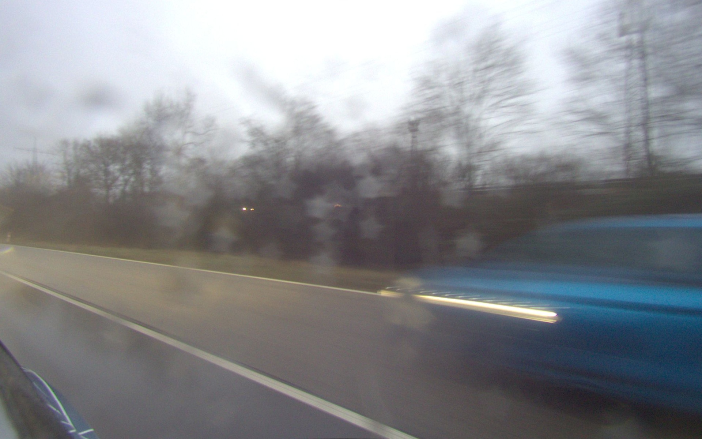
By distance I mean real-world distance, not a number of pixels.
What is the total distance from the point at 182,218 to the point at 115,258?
7668mm

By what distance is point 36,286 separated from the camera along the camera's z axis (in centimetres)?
898

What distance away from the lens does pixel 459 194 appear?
498 inches

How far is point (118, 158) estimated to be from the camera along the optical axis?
40471mm

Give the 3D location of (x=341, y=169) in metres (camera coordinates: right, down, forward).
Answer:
(-0.20, -2.35, 17.93)

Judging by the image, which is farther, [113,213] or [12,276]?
[113,213]

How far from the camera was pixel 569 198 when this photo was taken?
10.7 meters

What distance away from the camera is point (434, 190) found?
12.6 m

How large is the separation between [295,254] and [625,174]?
42.5 ft

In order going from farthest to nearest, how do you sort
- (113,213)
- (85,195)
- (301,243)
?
1. (85,195)
2. (113,213)
3. (301,243)

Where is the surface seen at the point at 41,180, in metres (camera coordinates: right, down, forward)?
(-39.90, -4.77, 47.91)

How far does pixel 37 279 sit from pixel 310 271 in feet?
25.3

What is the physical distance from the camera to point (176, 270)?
38.9ft

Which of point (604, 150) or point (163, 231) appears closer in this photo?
point (604, 150)

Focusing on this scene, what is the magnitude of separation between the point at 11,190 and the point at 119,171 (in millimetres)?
17378

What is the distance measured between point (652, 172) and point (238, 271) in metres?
12.4

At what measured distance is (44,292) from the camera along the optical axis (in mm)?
8150

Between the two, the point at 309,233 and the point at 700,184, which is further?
the point at 309,233

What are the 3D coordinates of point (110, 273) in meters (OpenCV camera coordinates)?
(-7.28, 1.67, 11.31)

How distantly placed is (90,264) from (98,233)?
872 inches

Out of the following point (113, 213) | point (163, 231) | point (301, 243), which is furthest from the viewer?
point (113, 213)

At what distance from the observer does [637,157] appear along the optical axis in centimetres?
1085

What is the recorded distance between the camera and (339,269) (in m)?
12.0
